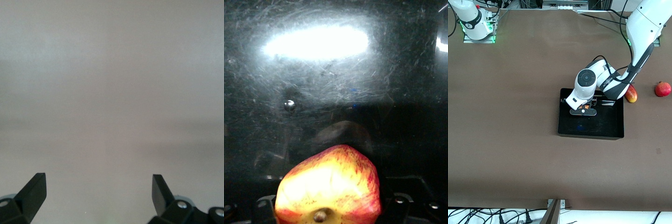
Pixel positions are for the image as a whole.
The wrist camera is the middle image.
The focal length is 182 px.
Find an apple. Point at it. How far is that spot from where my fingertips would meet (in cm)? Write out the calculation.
Where the fingertips would meet: at (340, 182), depth: about 16.4 cm
Apple: at (329, 185), depth: about 10.6 cm
Forward = object depth - fingertip depth = 10.6 - 16.4 = -5.8 cm
Right of the fingertips: about -0.2 cm
Down from the fingertips: about -2.0 cm
Straight-line distance = sqrt(forward^2 + right^2 + down^2) = sqrt((-5.8)^2 + (-0.2)^2 + (-2.0)^2) = 6.1 cm
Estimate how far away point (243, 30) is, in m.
0.139
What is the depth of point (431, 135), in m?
0.149
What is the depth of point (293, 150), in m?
0.155
